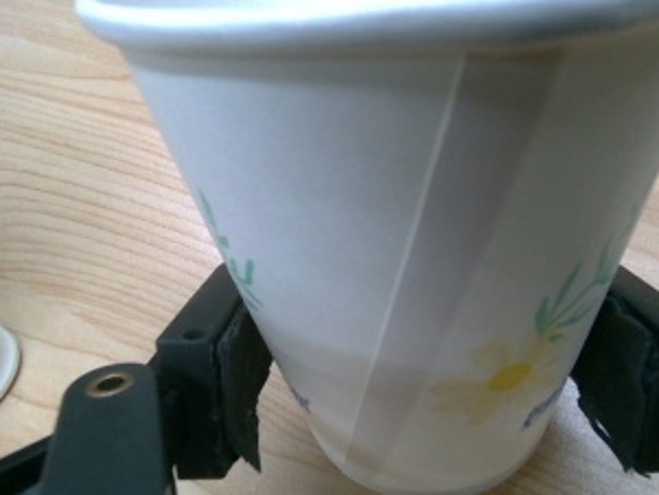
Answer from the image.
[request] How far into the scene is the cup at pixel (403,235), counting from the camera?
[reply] Approximately 1.7 in.
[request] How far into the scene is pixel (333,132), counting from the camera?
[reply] Approximately 1.5 in.
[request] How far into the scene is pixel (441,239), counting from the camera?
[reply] Approximately 1.7 in.
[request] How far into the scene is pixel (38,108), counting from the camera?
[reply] Approximately 8.5 in.
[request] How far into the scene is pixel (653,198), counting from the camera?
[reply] Approximately 5.2 in.
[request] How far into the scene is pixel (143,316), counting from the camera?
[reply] Approximately 5.7 in.
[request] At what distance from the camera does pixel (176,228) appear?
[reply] Approximately 6.4 in.
